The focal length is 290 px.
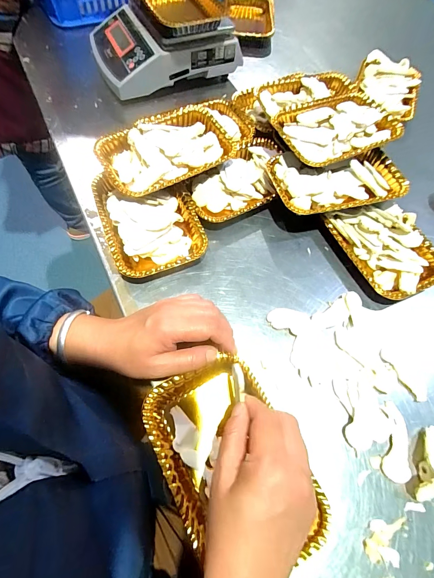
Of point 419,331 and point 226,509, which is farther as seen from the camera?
point 419,331

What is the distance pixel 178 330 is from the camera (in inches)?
11.10

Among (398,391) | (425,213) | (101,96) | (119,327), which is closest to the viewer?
(119,327)

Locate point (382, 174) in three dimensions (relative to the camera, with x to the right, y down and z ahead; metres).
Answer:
(0.260, -0.180, 0.462)

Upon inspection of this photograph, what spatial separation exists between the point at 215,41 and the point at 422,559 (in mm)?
753

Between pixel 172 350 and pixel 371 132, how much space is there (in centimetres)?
44.3

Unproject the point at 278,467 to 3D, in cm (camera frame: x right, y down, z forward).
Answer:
(4.4, 12.7, 20.8)

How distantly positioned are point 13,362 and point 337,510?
315mm

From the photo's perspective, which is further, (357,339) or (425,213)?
(425,213)

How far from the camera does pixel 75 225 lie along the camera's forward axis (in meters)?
1.157

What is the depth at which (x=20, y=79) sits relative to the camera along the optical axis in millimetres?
655

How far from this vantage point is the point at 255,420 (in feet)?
0.806

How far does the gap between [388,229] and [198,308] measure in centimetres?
31.6

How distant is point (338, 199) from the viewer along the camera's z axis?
41.6 centimetres

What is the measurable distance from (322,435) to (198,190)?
1.178 feet

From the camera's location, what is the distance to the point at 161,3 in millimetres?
563

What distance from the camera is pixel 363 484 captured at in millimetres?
296

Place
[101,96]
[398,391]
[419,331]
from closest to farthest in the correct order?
[398,391], [419,331], [101,96]

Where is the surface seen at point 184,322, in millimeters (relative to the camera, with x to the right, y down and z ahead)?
(-32, 33, 289)

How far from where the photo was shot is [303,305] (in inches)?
14.88

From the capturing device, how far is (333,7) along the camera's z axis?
854 mm

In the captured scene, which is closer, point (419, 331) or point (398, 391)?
point (398, 391)

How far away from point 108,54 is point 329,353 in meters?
0.619
